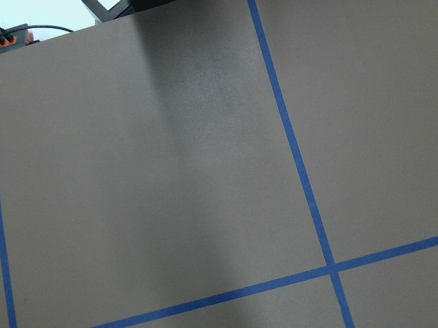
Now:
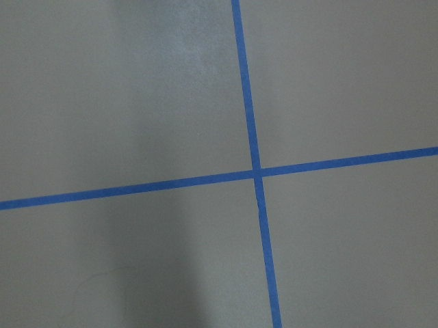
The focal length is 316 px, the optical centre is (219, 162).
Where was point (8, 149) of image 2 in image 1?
[87, 275]
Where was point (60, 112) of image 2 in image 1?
[131, 232]
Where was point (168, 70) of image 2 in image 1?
[227, 176]
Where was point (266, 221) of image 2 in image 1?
[350, 318]
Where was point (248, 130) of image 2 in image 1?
[316, 226]
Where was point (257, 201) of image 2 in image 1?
[337, 298]
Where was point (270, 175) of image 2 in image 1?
[346, 268]
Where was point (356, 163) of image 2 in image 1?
[433, 245]
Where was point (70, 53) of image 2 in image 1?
[132, 174]
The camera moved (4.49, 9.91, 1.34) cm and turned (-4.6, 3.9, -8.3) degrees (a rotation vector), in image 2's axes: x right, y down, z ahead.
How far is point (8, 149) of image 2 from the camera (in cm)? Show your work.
Same point in image 1: (87, 275)
Lens distortion: small
Without the rotation = (87, 275) rotated by (4.6, -3.9, 8.3) degrees = (51, 229)
Shift in y = 229 - 149 = 80 px
Pixels from centre = 229 - 162 = 67 px
Depth = (focal length * move down - pixels from centre * move ahead) / shift = (316 * 9.91 - 67 * 1.34) / 80 = (3131.56 - 89.78) / 80 = 3041.78 / 80 = 38.0 cm
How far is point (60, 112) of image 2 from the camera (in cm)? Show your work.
Same point in image 1: (131, 232)
Lens distortion: small
Without the rotation = (131, 232) rotated by (4.6, -3.9, 8.3) degrees = (101, 192)
Shift in y = 192 - 112 = 80 px
Pixels from centre = 192 - 162 = 30 px
Depth = (focal length * move down - pixels from centre * move ahead) / shift = (316 * 9.91 - 30 * 1.34) / 80 = (3131.56 - 40.2) / 80 = 3091.36 / 80 = 38.6 cm
